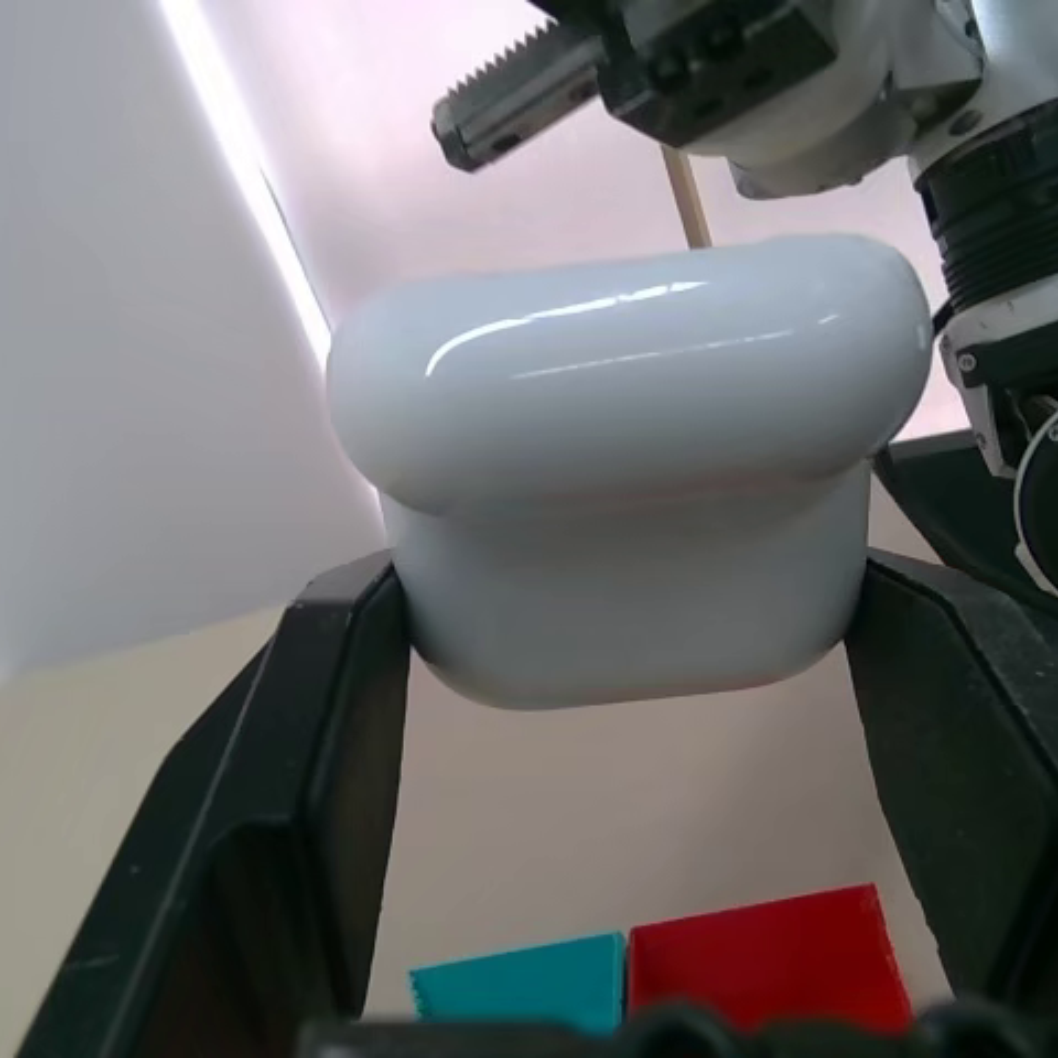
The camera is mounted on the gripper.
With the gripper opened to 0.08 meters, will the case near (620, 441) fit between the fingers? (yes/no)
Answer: Yes.
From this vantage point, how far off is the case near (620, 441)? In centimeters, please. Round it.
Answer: 7
